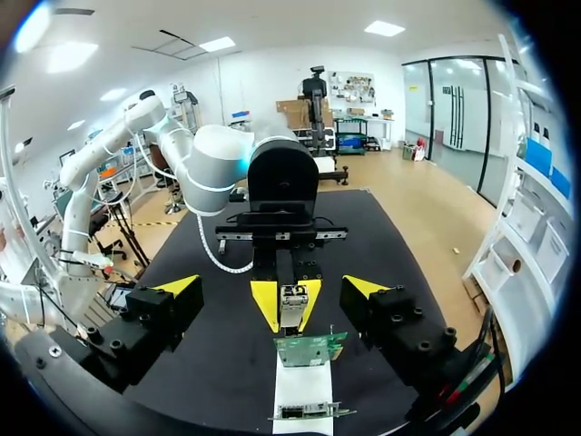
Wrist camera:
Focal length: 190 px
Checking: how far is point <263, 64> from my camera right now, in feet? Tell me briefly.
Relative to the camera, point <263, 64> sits at a depth of 9.5 feet.
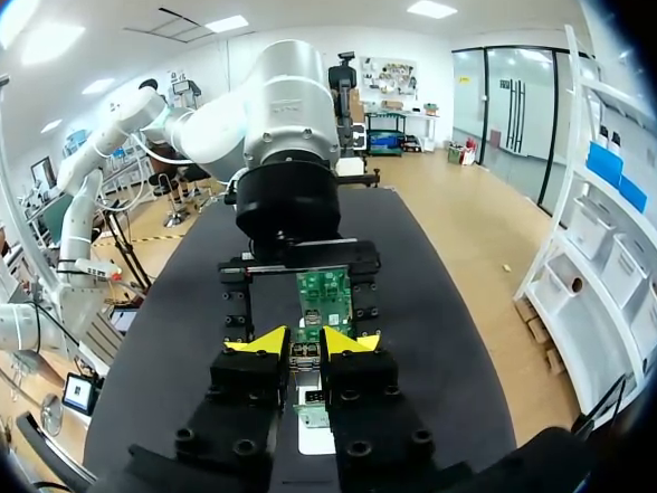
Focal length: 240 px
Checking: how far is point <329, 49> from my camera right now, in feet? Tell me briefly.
Relative to the camera, point <329, 49> sits at a depth of 9.3 feet.
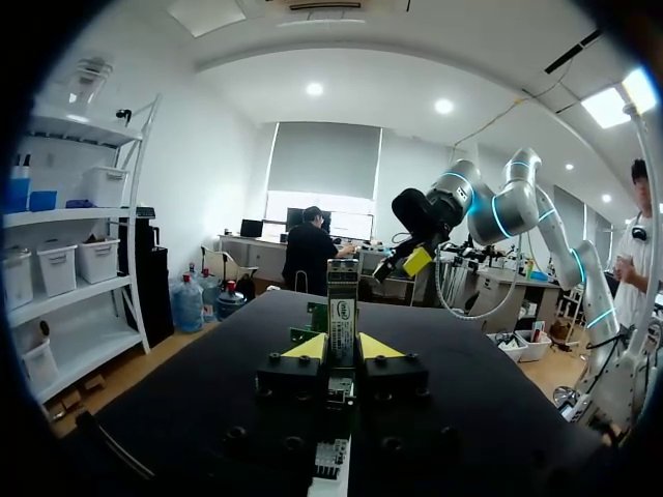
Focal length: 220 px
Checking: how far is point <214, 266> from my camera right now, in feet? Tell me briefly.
Relative to the camera, point <214, 266> sits at a depth of 6.3 feet.
